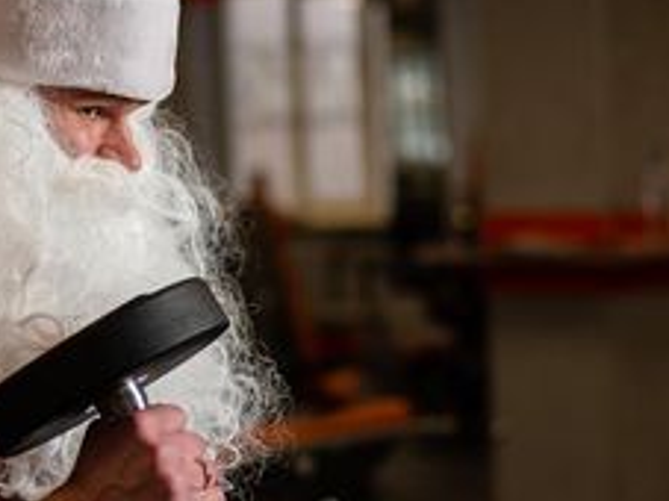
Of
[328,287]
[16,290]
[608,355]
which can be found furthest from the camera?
[328,287]

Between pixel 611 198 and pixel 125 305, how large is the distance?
554 centimetres

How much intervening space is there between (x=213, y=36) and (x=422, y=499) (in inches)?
272

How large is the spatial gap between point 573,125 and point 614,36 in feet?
1.00

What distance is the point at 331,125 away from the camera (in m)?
15.0

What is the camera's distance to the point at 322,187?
1507 centimetres

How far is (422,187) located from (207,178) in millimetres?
11416

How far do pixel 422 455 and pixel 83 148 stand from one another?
817 cm

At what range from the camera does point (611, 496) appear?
7.00 m

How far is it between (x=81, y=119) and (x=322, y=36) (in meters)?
13.3

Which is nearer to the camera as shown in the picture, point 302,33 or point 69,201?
point 69,201

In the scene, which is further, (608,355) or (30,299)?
(608,355)

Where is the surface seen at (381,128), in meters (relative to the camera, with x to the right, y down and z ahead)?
(0.32, -0.83, 14.73)

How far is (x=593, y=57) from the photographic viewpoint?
691 centimetres

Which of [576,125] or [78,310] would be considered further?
[576,125]

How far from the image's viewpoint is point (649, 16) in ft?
23.1

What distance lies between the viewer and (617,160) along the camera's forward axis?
6956 mm

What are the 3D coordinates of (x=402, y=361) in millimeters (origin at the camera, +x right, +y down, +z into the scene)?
(349, 571, 11231)

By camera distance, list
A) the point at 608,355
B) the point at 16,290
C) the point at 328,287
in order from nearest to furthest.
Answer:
the point at 16,290
the point at 608,355
the point at 328,287

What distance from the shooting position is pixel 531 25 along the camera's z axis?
705cm

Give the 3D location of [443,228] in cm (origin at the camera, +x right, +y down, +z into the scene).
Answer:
(63, -13, 1273)

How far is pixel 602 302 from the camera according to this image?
6.95 meters

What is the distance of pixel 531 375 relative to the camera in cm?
716
